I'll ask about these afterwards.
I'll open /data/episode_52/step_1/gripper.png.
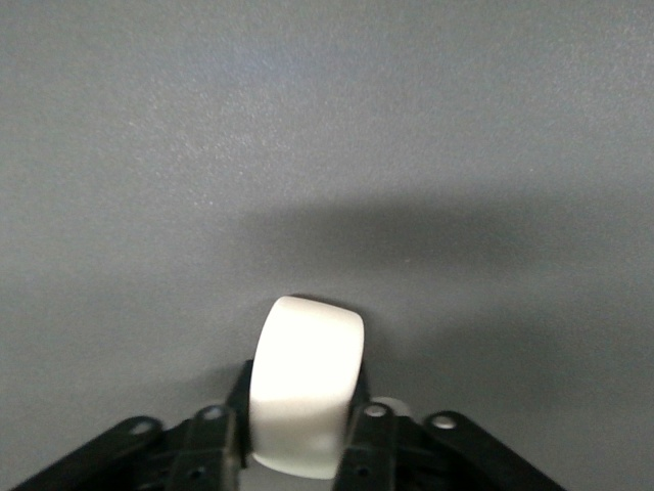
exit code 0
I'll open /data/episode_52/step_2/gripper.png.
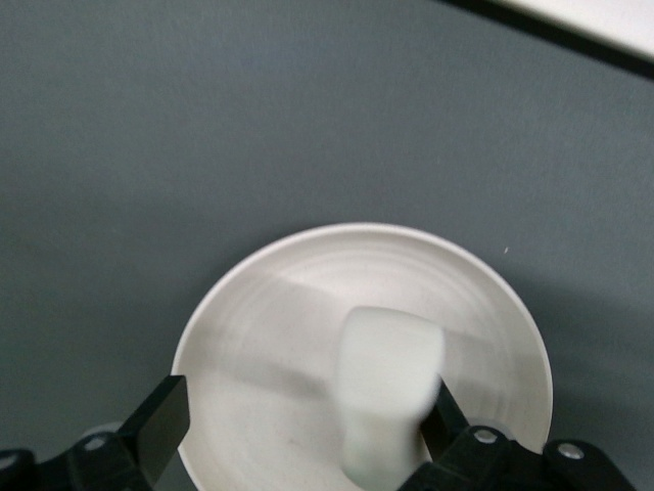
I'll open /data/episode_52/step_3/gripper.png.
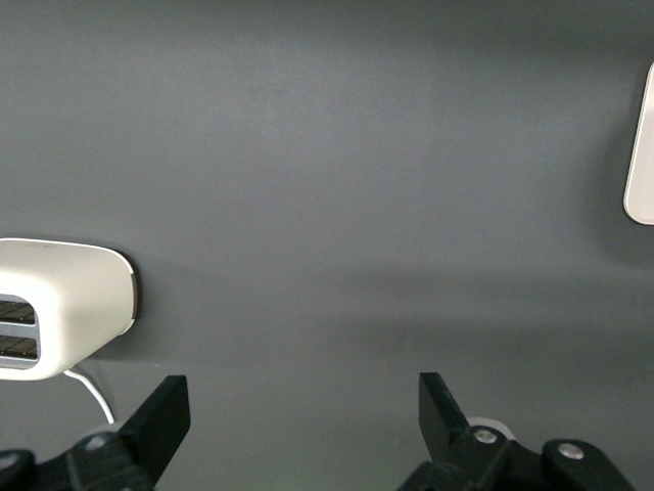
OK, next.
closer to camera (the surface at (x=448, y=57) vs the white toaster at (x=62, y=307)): the white toaster at (x=62, y=307)
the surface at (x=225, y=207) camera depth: 22 inches
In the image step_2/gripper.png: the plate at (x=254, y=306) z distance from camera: 8 inches
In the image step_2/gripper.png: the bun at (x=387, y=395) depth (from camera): 5 inches
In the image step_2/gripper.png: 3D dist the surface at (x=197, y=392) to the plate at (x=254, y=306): 2 inches
